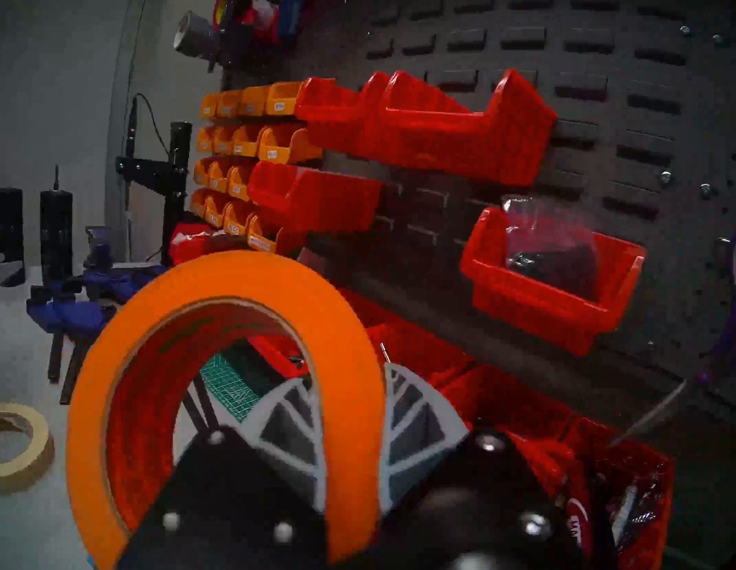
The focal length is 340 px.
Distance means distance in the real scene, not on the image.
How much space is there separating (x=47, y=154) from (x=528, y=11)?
7.839ft

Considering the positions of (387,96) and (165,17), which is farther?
(165,17)

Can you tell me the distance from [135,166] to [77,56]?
1.798 meters

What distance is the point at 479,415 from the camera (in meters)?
0.357

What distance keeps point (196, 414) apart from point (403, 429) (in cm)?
40.6

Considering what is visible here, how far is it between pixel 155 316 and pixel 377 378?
0.073 m

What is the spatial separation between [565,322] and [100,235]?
37.05 inches

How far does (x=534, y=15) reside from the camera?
318 mm

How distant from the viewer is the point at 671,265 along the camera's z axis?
0.268 meters

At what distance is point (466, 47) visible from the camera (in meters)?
0.376

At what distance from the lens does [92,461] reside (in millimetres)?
80

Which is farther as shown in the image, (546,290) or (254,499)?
(546,290)

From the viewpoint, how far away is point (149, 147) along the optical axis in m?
1.626

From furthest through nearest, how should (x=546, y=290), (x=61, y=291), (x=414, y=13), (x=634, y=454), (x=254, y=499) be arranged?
1. (x=61, y=291)
2. (x=414, y=13)
3. (x=634, y=454)
4. (x=546, y=290)
5. (x=254, y=499)

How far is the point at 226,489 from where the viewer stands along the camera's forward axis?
0.062 m

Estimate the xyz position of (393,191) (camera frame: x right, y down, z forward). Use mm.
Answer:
(37, -131, 466)

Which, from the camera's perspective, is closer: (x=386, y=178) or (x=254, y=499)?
(x=254, y=499)

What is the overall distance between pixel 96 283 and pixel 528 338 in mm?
708

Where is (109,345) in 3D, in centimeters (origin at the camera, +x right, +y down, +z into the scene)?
(-8.4, 2.0, 9.7)

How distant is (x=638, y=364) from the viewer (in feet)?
0.960

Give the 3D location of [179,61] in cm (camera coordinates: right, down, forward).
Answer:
(-84.2, -100.8, 130.7)

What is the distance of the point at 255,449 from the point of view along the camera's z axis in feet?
0.245

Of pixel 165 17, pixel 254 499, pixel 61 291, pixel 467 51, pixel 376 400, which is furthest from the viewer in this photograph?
pixel 165 17
